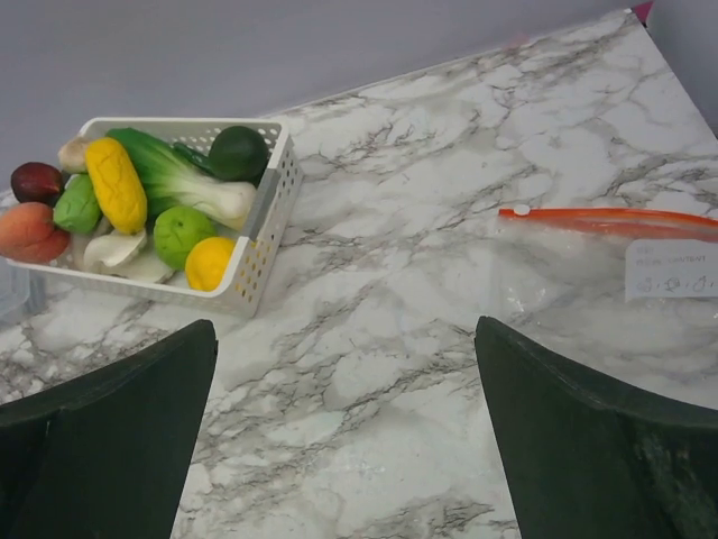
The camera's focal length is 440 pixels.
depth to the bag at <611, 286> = 0.40 m.
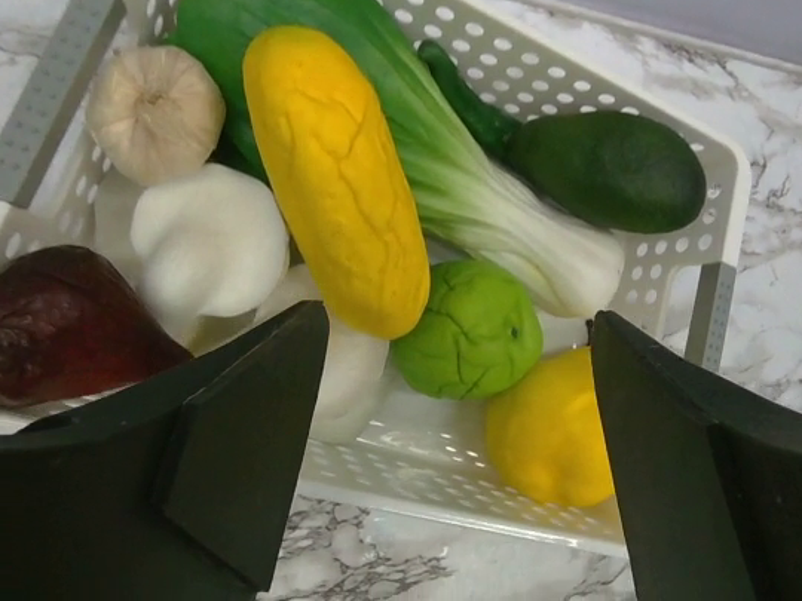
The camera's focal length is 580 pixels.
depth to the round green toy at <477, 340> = 0.25 m.
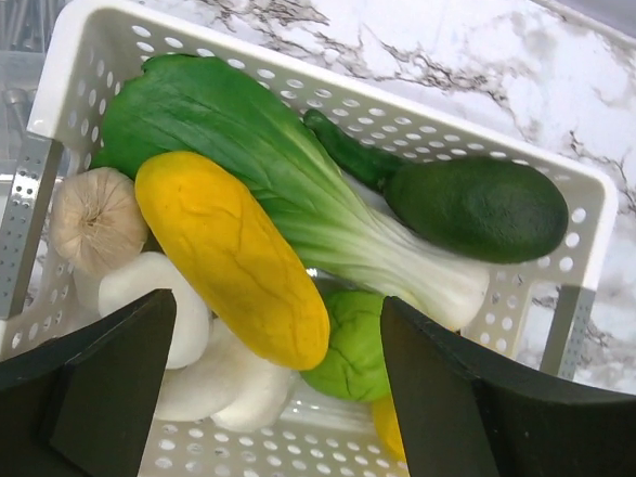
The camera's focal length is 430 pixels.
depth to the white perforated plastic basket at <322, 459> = 0.25 m.
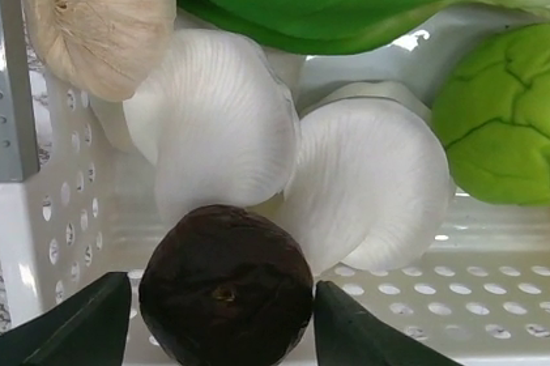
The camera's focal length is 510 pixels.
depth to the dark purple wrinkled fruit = 0.13 m.
